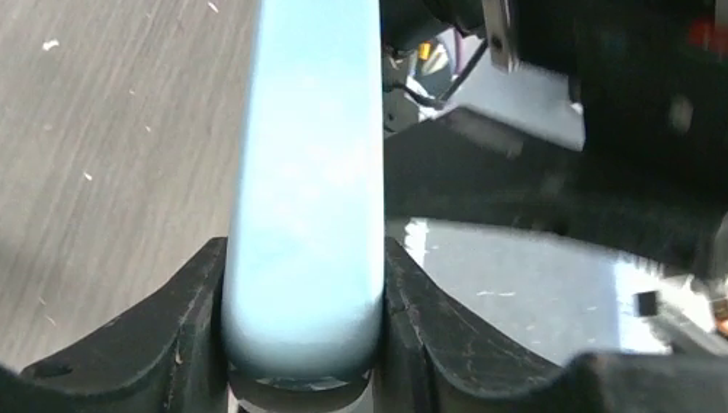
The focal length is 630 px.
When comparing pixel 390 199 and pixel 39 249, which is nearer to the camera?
pixel 390 199

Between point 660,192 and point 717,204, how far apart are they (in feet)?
0.04

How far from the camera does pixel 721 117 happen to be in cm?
15.3

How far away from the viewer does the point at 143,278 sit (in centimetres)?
33.6

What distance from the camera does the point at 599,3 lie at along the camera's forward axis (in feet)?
0.55

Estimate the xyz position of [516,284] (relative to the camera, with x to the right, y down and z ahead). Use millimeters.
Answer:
(140, 71, 604)

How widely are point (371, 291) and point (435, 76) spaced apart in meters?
0.50

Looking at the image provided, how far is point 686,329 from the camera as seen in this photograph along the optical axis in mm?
864

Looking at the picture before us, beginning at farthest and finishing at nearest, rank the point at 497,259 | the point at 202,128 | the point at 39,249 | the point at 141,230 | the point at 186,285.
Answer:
the point at 497,259
the point at 202,128
the point at 141,230
the point at 39,249
the point at 186,285

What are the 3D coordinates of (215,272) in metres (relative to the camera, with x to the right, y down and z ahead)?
(-0.027, 0.012, 0.114)

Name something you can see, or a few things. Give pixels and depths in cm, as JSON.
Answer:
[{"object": "pale blue stapler", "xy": [302, 140], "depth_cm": 11.7}]

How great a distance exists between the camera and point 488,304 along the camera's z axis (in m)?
0.56

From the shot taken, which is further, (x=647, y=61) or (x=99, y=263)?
(x=99, y=263)

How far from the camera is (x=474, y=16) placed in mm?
463

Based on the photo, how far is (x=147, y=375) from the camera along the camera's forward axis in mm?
67

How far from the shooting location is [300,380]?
105 millimetres

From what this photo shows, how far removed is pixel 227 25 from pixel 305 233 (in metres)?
0.35
